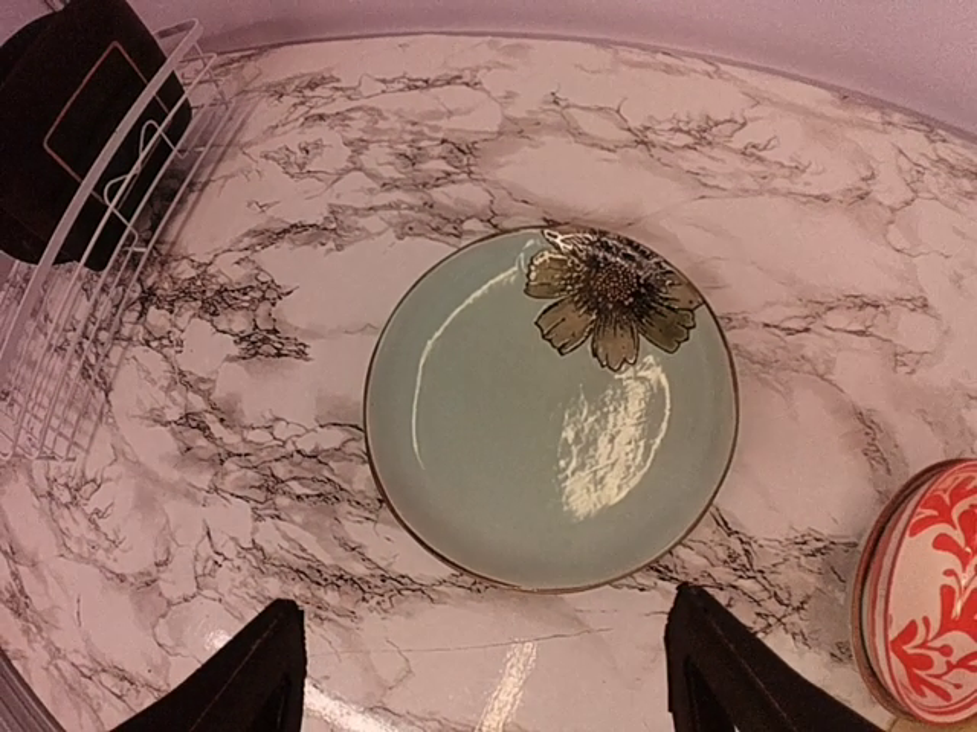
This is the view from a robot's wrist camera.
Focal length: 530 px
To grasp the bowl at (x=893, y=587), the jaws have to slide right.
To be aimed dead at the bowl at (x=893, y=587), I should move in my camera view down.
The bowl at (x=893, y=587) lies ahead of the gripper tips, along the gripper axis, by 0.026 m.
